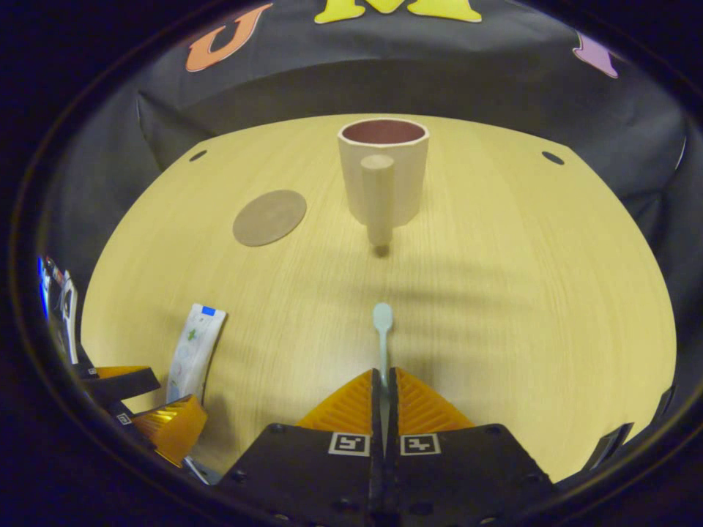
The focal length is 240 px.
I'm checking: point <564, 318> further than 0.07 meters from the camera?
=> yep
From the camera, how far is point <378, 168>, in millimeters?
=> 132 millimeters
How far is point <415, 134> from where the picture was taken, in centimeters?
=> 18 centimeters
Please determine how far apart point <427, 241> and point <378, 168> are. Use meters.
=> 0.11 meters
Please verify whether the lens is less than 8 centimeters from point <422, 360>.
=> nope
